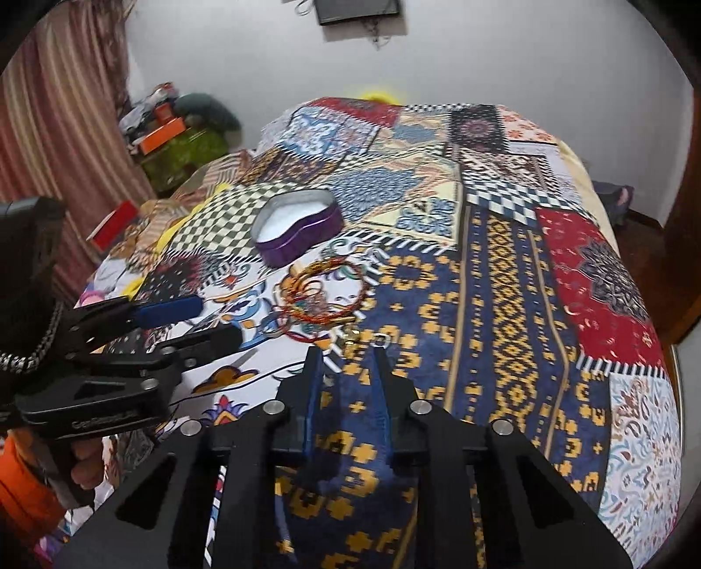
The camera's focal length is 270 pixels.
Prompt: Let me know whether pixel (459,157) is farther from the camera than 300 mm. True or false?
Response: true

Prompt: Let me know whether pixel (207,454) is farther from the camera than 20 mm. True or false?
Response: true

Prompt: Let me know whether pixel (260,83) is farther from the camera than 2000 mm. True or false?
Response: false

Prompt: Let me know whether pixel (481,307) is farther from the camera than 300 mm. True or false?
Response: false

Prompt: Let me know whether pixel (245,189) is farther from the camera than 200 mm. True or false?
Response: true

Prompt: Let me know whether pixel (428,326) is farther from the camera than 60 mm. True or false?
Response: true

